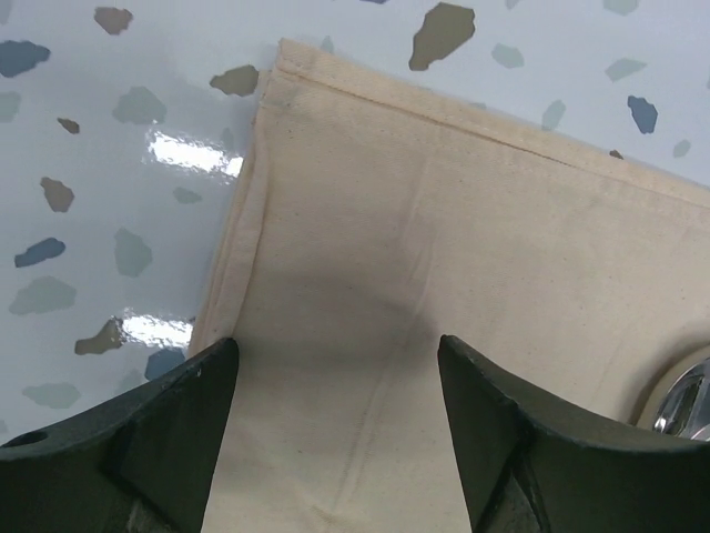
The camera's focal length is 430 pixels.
(1) Not the pixel distance, the real one: how far is pixel <124, 388> from pixel <273, 484>? (in mm)
Solution: 65 millimetres
(2) Not the pixel distance, the real one: how far is pixel <686, 160> from pixel <372, 241>? (in mm)
Solution: 123 millimetres
(3) Not the pixel distance, the real one: how far is pixel <316, 199> from pixel <214, 381>? (in mm)
Solution: 65 millimetres
(4) Figure out whether pixel <372, 241> or pixel <214, 381> is nearer the camera.
Solution: Pixel <214, 381>
(5) Pixel <124, 388> is how far from the camera? (in mm)
Solution: 151 millimetres
(6) which one closer to camera, pixel <510, 354> or pixel <316, 199>?
Solution: Pixel <316, 199>
(7) What's the z-distance of pixel <273, 484> from the camera? (in mm)
Solution: 163 millimetres
